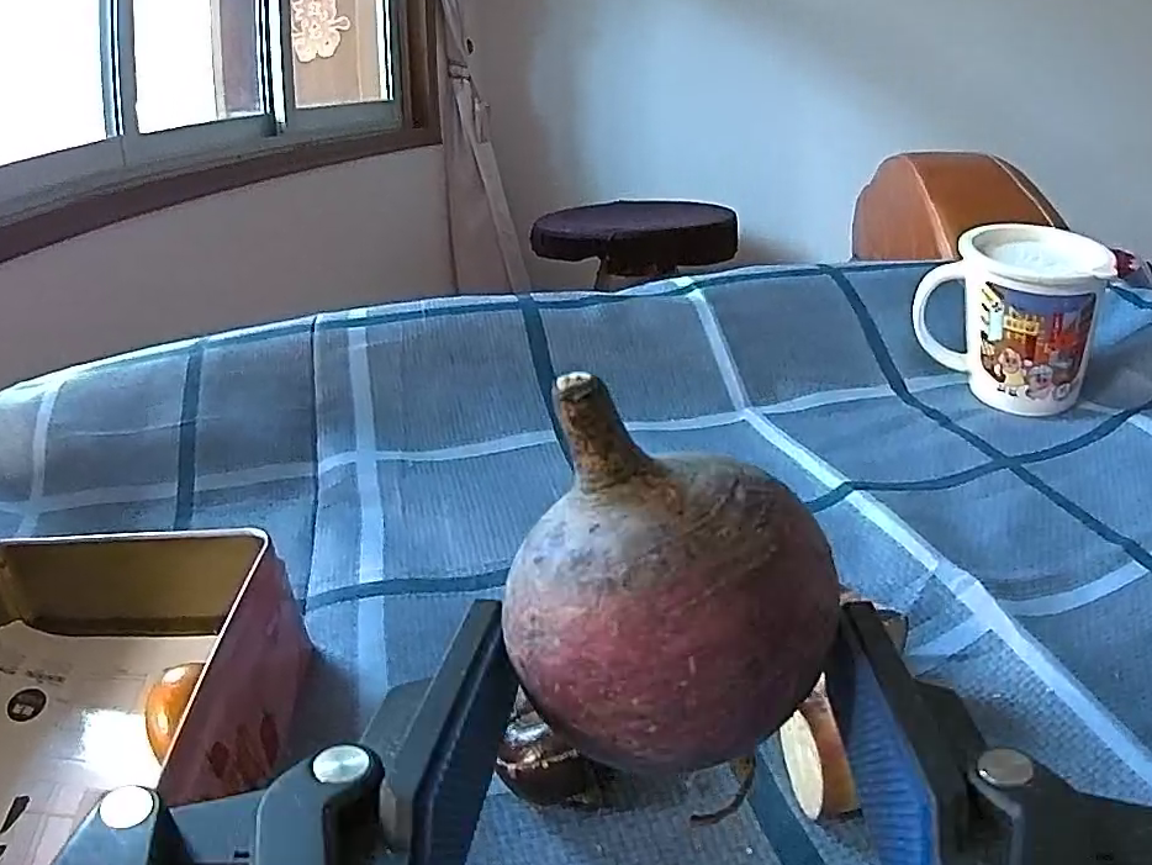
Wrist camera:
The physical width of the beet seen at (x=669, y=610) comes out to 4.5 cm.
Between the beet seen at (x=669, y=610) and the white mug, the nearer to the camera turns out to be the beet.
